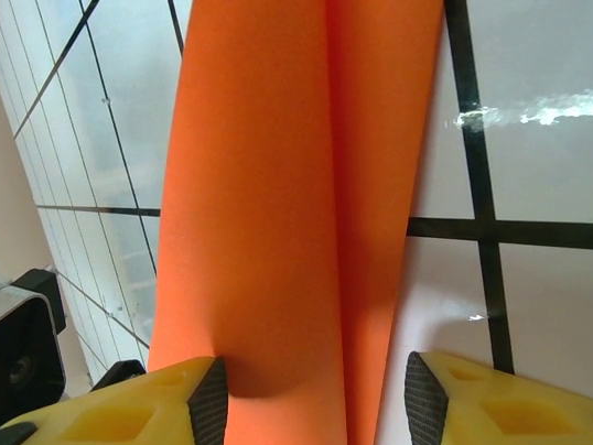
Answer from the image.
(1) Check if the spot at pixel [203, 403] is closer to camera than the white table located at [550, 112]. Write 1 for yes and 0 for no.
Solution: 0
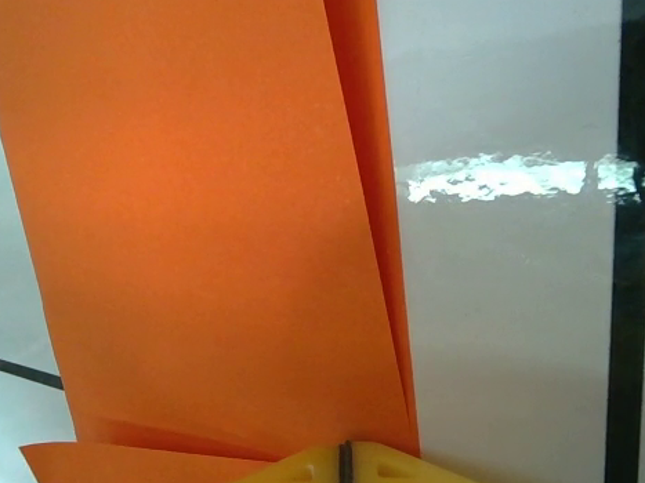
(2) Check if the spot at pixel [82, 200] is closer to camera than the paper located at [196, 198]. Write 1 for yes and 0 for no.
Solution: 0
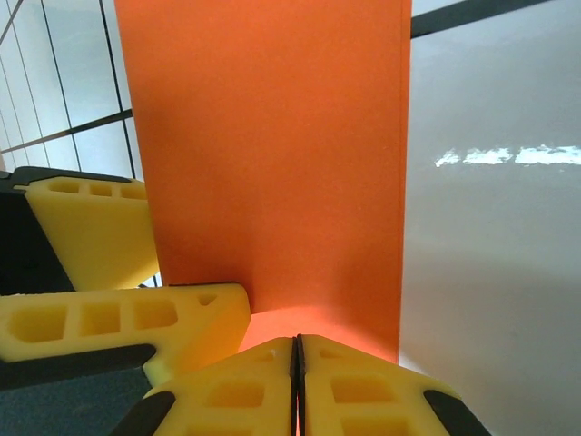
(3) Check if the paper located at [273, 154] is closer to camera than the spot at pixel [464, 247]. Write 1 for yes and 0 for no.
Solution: 0
